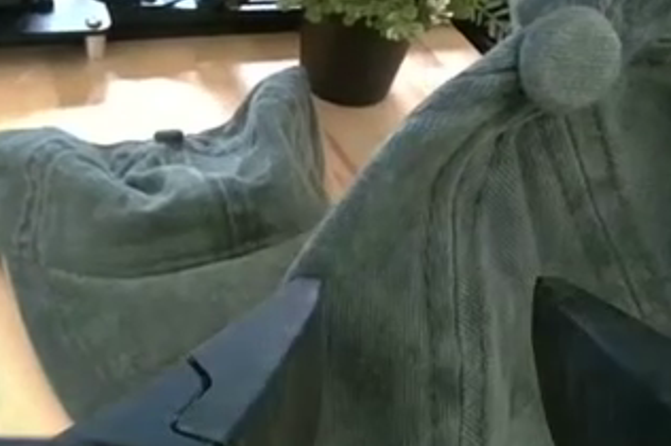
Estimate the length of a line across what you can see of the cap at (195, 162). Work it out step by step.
Physical span ≈ 17.4 cm
Edges: (15, 291), (305, 85)
Apparent span = √((305 - 15)² + (291 - 85)²) = 356 px
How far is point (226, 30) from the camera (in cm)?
50.9
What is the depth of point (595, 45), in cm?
10.8
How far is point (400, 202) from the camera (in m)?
0.112
